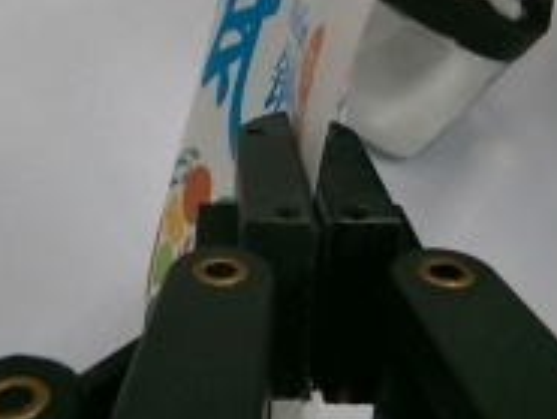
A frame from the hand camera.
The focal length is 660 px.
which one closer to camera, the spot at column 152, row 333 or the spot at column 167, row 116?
The spot at column 152, row 333

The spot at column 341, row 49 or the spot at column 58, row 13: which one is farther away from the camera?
The spot at column 58, row 13

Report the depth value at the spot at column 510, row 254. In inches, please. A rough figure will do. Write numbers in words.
Eleven inches

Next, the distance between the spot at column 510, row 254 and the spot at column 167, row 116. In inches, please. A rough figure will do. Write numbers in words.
Six inches

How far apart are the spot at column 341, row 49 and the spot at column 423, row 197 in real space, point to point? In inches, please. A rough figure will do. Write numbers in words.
Seven inches

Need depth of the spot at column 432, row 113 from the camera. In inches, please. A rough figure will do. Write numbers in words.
Ten inches

